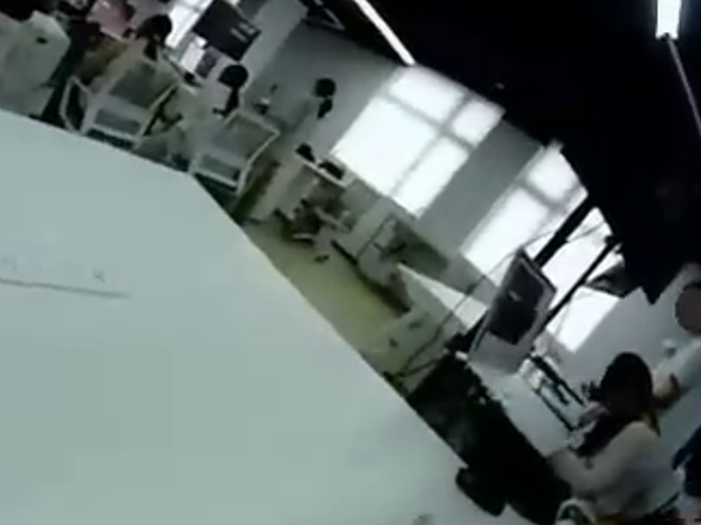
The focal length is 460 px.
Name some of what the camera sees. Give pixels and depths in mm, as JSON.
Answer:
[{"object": "white table", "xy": [122, 411], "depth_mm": 350}]

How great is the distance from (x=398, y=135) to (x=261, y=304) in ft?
16.759

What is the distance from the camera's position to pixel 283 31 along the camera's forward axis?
6.234 m

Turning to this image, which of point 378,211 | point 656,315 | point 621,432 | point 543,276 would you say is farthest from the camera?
point 378,211

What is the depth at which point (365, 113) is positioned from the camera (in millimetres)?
5782

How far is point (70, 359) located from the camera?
0.358 meters

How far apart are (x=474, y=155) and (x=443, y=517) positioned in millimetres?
5046

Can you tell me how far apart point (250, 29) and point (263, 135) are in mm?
1162

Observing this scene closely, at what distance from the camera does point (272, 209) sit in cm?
455.6

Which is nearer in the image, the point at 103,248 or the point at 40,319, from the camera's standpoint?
the point at 40,319

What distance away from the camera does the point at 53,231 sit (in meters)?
0.514

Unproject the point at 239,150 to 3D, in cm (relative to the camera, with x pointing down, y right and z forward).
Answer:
(-79.0, -76.7, 307.6)

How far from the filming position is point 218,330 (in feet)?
1.934

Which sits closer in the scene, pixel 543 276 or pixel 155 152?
pixel 543 276

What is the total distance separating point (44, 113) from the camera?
97.96 inches

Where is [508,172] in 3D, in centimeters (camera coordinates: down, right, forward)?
(-106.4, 175.0, 492.4)

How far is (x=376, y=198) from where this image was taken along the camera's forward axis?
5.145 m

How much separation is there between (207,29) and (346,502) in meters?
3.665
